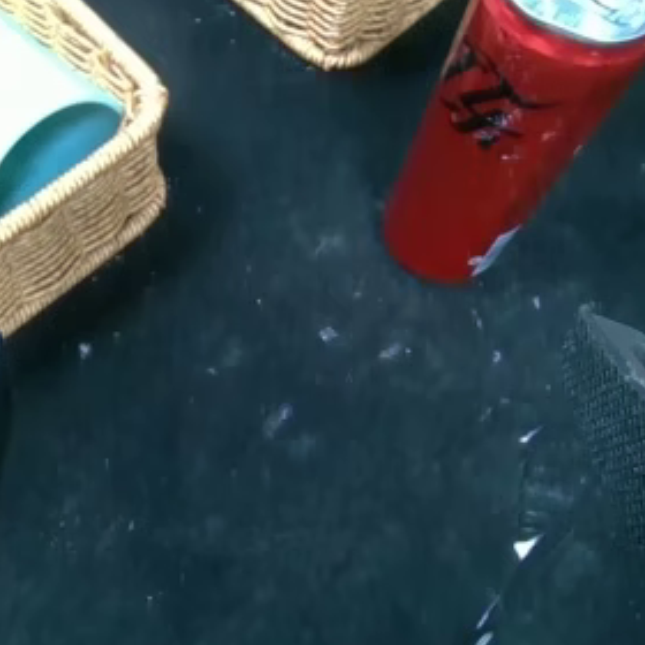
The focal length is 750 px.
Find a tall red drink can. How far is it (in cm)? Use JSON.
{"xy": [560, 31], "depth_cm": 21.3}
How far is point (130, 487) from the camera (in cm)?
30.5
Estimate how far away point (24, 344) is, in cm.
32.6
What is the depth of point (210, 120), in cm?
37.4
